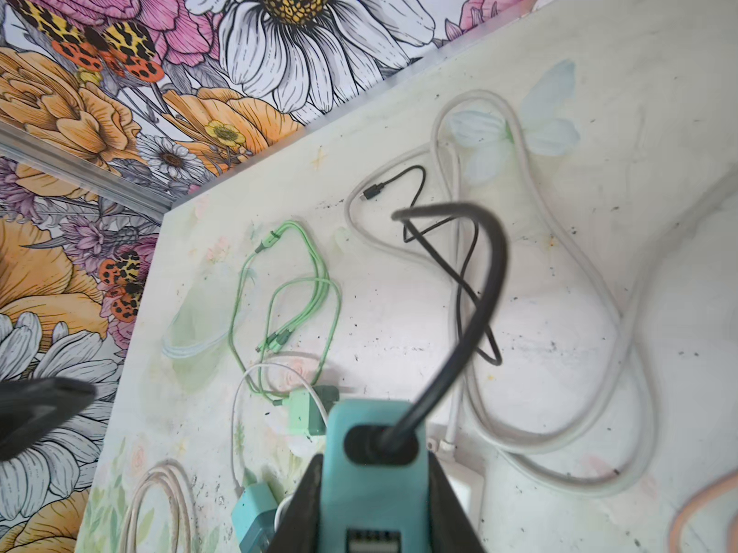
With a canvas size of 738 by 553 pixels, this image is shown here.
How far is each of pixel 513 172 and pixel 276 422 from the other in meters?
0.332

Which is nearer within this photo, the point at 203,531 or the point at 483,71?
the point at 483,71

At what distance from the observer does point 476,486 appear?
0.191 metres

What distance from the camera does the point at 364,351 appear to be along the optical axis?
0.975ft

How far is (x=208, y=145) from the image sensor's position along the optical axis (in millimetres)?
589

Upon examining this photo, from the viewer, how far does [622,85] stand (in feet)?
0.756

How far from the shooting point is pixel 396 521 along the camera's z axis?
0.067 metres

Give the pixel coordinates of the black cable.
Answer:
[497,249]

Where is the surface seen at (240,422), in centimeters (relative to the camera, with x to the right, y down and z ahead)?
(-15.8, 16.9, 37.7)

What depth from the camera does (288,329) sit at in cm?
36.4

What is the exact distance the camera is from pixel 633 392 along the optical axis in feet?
0.578

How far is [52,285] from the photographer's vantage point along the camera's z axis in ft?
2.056

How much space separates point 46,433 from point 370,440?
0.131 metres

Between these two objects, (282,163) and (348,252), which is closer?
(348,252)

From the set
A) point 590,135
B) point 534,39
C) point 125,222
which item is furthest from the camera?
point 125,222

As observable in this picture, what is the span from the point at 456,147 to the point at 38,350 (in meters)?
0.814

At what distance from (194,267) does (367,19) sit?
45.7cm

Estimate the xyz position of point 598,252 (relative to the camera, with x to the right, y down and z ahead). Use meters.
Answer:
(0.154, -0.014, 0.208)
